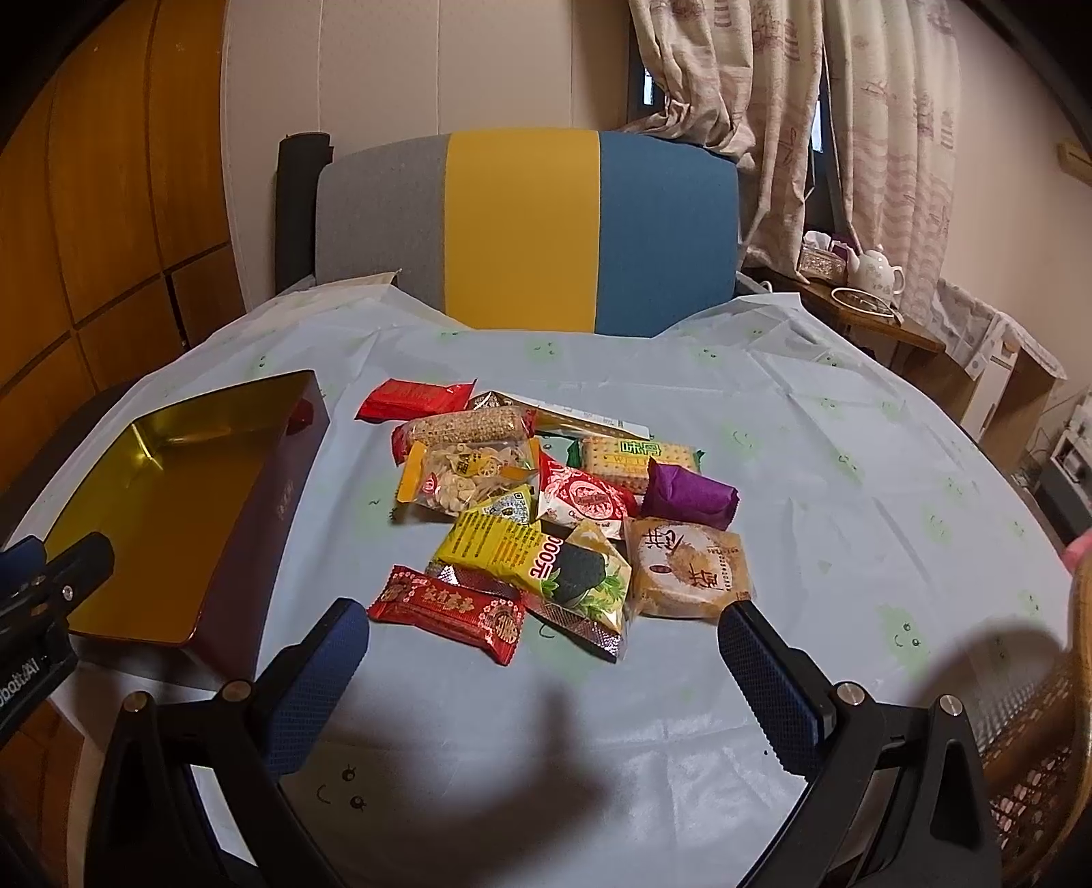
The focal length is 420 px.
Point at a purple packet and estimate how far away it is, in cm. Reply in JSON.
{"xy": [680, 494], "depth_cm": 24.4}
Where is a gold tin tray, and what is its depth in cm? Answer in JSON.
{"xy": [195, 491], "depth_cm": 28.7}
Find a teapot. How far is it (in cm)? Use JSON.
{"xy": [870, 269], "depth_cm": 79.3}
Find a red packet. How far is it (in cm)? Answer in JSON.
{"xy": [464, 615], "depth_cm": 20.0}
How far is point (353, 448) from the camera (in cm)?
32.9
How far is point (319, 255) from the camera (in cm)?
90.5
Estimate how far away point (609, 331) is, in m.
1.012
